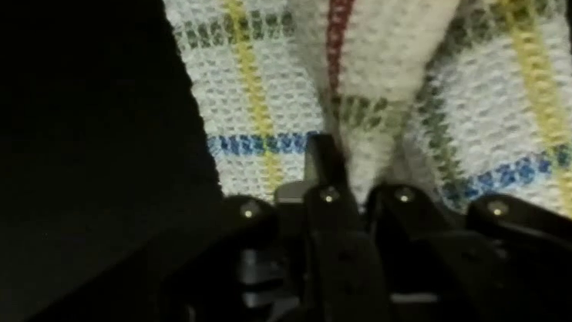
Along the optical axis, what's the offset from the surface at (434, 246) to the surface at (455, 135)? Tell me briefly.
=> Depth difference is 7.2 cm.
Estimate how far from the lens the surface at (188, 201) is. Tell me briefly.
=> It's 25.0 cm away.
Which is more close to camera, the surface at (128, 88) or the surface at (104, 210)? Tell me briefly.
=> The surface at (128, 88) is closer.
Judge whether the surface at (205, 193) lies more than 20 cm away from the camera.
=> Yes
